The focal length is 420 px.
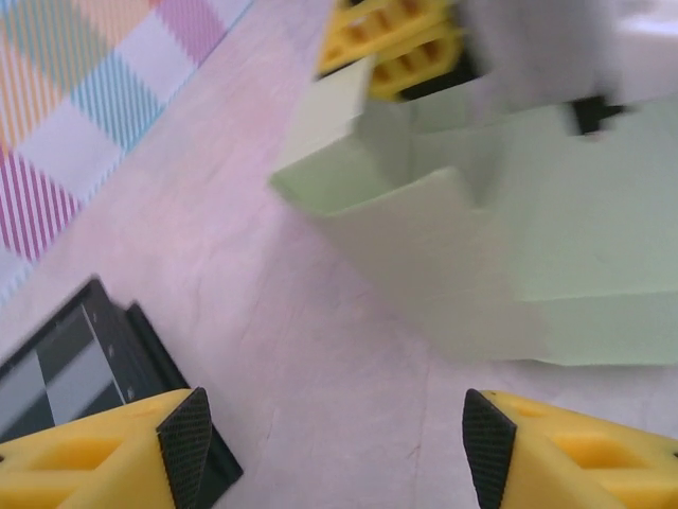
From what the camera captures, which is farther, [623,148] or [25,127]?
[25,127]

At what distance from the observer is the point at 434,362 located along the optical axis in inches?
8.09

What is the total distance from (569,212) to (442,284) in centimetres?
12.7

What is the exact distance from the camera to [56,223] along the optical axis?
0.48m

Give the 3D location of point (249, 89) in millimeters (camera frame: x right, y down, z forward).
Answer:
(-94, -188, 468)

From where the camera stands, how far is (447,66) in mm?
163

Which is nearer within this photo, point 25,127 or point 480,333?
point 480,333

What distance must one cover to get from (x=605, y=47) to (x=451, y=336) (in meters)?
0.11

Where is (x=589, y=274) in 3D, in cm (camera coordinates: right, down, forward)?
(12.4, 0.9, 19.9)

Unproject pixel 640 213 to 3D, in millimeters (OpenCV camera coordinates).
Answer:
(154, -21, 205)

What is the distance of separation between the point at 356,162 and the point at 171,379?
7.66 inches

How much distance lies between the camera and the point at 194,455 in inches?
3.31

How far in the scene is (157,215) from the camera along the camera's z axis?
39.4cm

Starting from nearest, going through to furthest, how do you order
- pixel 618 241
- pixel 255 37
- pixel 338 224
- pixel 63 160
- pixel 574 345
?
pixel 338 224, pixel 574 345, pixel 618 241, pixel 63 160, pixel 255 37

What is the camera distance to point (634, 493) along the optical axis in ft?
0.18

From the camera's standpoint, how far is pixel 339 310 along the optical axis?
0.811 feet

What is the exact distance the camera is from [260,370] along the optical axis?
0.806ft

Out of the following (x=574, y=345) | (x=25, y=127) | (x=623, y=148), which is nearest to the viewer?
(x=574, y=345)

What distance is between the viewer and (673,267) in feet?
0.61

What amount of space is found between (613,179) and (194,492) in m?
0.24

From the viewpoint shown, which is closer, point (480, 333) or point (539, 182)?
point (480, 333)

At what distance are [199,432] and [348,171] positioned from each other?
3.75 inches

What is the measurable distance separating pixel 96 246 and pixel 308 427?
1.016 feet
